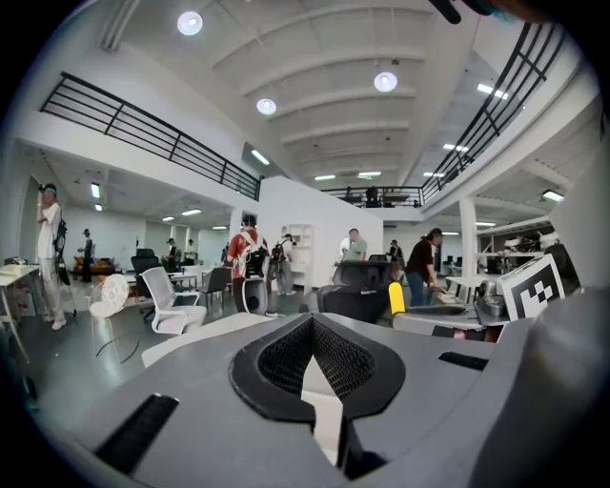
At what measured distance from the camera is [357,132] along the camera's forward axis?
504.6 centimetres

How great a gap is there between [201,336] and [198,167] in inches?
160.68

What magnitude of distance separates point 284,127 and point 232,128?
8.106ft

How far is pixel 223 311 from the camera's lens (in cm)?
229.5

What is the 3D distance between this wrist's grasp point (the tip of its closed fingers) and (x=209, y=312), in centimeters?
298.1

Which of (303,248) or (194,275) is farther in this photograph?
(303,248)

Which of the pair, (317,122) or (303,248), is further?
(317,122)

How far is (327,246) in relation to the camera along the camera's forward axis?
3.900m

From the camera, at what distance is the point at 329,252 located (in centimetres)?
386.8

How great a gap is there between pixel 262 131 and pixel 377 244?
5.870 metres

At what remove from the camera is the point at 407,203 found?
5.138 m

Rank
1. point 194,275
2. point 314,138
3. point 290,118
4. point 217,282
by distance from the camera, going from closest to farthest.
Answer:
point 217,282
point 194,275
point 290,118
point 314,138

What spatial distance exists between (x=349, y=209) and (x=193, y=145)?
14.468 feet

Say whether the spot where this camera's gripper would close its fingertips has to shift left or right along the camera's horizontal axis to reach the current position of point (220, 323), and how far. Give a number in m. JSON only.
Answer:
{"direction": "left", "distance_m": 0.502}

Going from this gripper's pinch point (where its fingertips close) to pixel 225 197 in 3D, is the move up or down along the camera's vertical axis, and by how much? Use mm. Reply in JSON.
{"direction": "up", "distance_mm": 1315}

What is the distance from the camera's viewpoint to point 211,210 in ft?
14.513

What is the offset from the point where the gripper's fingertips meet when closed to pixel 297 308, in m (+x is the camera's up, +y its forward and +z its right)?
(-1.250, 2.628, -0.243)

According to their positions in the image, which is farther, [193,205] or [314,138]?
[314,138]

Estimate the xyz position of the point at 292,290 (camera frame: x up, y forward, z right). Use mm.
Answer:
(-1323, 3936, -491)

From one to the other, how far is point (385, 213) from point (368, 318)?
493.0 centimetres

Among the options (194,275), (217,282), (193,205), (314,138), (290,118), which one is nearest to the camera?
(217,282)

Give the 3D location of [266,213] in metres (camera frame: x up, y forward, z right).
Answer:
(0.965, 4.560, -1.412)

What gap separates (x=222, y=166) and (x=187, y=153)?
1063 millimetres

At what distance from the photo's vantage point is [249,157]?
604.5cm

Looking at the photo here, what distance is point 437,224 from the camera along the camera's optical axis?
499.9 cm

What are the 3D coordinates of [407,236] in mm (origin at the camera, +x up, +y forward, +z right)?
(272, 5332, 4063)

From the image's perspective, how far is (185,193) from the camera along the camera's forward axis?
9.081 feet
